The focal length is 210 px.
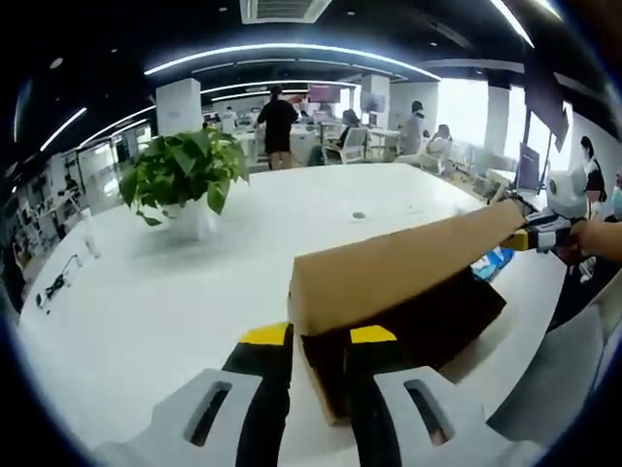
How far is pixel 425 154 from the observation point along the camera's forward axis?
2613mm

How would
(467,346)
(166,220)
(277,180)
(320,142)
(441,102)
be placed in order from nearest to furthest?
(467,346), (166,220), (277,180), (320,142), (441,102)

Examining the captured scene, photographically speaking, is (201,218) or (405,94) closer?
(201,218)

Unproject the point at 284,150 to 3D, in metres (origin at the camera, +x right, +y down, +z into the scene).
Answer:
(-0.476, -1.132, 2.683)

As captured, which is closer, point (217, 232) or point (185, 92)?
point (217, 232)

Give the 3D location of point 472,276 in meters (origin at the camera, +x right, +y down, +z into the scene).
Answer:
(0.261, 0.076, 0.269)

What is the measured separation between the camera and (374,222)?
0.577 m

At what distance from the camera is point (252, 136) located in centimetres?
282.6

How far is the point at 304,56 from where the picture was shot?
3.640 metres

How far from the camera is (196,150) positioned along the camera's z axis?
353 mm

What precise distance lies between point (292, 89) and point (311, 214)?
642.4cm

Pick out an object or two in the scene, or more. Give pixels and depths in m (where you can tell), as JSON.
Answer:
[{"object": "potted plant", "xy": [180, 175]}, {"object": "white table", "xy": [155, 310], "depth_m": 0.290}, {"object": "brown cardboard shoe box", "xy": [326, 394]}]

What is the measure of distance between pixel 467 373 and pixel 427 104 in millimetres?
6230

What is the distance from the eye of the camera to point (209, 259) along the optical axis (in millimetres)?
434

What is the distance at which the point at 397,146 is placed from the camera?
349.5cm

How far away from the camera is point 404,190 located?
815 millimetres

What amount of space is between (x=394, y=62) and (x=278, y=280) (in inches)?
211.58

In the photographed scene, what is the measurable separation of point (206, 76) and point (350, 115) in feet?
14.881
